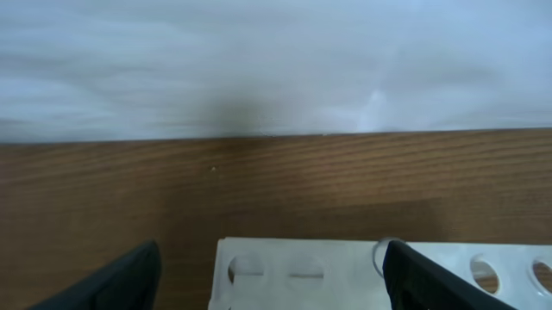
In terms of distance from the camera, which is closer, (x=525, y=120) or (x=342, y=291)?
(x=342, y=291)

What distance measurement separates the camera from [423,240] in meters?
0.237

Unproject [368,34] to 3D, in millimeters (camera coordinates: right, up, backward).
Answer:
(72, 89, -203)

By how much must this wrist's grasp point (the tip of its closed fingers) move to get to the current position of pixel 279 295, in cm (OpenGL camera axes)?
(0.5, -3.2, -3.8)

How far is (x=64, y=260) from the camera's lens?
22.8 centimetres

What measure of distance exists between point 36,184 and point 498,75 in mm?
436

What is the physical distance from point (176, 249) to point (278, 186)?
0.340 feet

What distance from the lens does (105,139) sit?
292 mm

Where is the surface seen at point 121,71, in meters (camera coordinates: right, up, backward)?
(-0.118, 0.068, -0.221)

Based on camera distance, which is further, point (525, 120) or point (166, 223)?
point (525, 120)

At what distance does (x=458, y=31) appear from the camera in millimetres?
205

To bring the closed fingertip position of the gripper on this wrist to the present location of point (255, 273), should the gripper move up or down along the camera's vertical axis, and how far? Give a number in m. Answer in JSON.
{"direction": "down", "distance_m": 0.023}

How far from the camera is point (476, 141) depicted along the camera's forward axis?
29.4 cm

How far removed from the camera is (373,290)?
134 mm

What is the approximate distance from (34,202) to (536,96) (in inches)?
19.16

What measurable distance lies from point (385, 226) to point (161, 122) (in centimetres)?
23.0

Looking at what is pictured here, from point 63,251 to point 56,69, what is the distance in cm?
14.9

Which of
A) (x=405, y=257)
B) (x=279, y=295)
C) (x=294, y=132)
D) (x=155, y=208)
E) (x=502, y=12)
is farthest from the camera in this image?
(x=294, y=132)

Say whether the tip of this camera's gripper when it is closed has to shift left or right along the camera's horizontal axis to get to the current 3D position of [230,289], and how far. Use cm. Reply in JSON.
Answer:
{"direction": "left", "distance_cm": 1.9}

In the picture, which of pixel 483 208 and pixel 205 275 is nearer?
pixel 205 275

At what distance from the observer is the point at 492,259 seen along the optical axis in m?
0.141

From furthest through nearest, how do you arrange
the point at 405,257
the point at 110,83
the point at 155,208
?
1. the point at 155,208
2. the point at 110,83
3. the point at 405,257

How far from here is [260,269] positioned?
0.456ft

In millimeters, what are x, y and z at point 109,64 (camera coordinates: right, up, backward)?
(-124, 71, -215)

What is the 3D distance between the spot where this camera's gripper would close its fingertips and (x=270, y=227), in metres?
0.148

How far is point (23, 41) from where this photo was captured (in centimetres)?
19.7

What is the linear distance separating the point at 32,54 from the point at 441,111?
355mm
